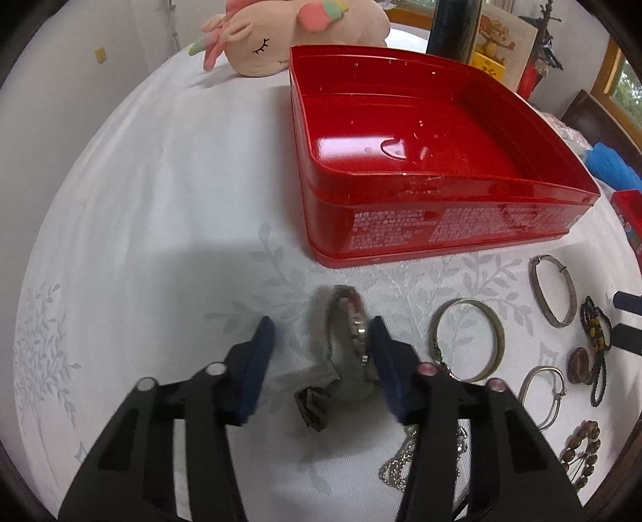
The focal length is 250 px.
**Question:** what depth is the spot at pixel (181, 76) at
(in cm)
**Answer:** 33.1 cm

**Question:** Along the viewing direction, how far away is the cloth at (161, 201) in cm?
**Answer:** 16.4 cm

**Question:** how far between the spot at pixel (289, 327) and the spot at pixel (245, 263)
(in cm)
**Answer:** 4.6 cm

